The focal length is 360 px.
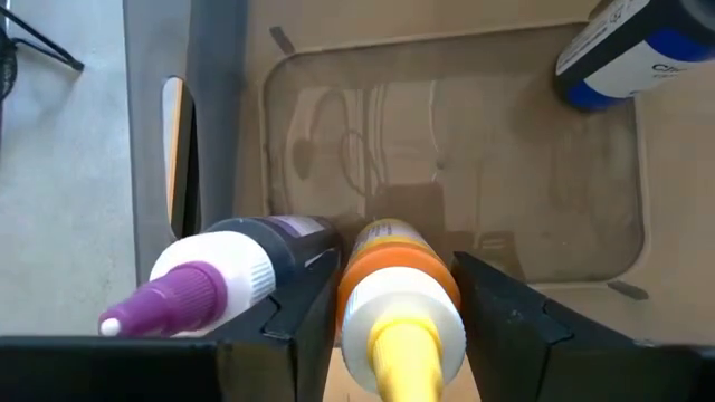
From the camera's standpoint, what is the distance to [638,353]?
41 millimetres

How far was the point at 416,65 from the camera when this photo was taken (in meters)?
0.177

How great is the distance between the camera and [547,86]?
0.554 feet

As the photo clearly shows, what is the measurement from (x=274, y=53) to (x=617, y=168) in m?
0.174

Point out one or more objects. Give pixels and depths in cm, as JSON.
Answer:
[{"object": "orange-capped yellow-tipped bottle", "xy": [398, 310], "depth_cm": 7.4}, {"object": "grey tub", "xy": [453, 168], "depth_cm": 17.4}]

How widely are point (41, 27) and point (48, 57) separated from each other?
0.337ft

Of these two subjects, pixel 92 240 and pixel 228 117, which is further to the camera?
pixel 92 240

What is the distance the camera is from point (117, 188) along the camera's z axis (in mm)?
1129

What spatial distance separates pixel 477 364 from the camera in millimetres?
85

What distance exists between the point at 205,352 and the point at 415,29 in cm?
17.8

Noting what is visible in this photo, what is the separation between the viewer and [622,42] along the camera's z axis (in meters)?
0.118

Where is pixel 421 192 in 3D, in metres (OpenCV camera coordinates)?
(0.030, -0.006, 0.175)

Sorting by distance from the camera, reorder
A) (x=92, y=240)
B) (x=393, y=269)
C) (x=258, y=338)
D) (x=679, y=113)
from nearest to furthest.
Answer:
(x=258, y=338) < (x=393, y=269) < (x=679, y=113) < (x=92, y=240)

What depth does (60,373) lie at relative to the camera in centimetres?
3.5

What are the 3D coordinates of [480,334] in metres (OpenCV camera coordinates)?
(0.027, 0.030, 0.082)

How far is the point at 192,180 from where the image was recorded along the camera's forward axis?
17.4cm

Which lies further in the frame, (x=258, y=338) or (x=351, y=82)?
(x=351, y=82)

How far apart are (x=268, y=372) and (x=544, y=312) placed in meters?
0.051
